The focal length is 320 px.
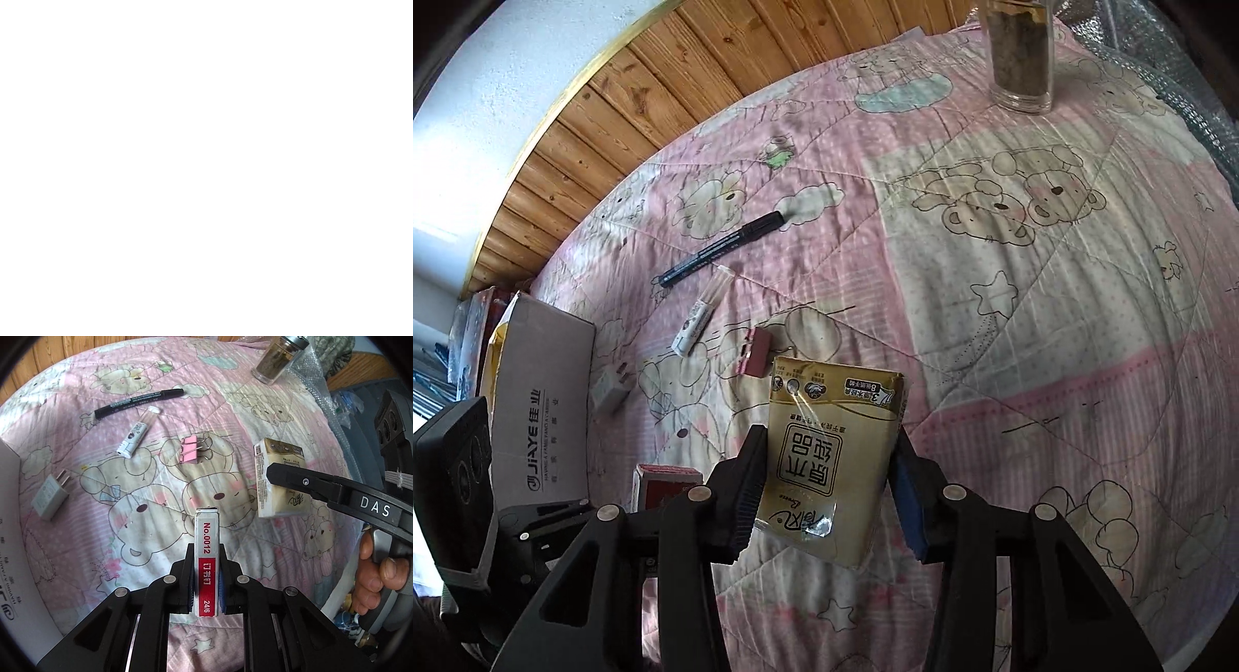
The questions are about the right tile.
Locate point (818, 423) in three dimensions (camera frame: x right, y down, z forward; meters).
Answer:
(-0.003, 0.025, 0.107)

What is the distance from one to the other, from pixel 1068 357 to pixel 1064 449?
50 millimetres

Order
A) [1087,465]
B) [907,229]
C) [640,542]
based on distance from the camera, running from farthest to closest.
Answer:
[907,229]
[1087,465]
[640,542]

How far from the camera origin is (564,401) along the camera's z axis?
257 millimetres

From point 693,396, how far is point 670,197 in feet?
0.886

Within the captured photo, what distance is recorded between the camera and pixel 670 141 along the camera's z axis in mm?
420

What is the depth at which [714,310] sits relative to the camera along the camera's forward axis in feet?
0.793

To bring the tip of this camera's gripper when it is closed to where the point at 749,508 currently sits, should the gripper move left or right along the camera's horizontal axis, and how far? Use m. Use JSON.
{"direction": "left", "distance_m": 0.024}

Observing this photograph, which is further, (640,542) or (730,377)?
(730,377)

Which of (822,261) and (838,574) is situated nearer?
(838,574)

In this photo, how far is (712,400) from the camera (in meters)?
0.217

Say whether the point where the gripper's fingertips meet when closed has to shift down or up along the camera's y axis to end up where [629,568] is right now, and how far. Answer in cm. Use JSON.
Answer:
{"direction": "down", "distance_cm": 1.7}

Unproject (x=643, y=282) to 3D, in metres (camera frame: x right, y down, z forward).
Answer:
(-0.196, -0.073, 0.297)

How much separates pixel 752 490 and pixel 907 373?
11.0cm

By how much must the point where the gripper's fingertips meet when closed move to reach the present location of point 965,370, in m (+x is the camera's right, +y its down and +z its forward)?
(0.074, -0.026, 0.031)

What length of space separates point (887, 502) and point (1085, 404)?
12.2cm

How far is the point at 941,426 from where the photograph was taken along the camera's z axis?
0.515ft

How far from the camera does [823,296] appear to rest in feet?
0.680

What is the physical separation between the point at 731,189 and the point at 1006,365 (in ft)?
0.970

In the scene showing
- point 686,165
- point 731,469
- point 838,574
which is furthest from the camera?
point 686,165

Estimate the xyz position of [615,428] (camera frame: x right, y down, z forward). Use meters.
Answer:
(-0.205, 0.076, 0.256)

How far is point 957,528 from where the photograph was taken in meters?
0.063

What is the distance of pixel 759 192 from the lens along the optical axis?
0.269 meters

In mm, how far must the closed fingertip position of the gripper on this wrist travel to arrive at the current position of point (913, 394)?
62

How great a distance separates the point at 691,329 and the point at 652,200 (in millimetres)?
259

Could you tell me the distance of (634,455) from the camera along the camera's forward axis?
23.7cm
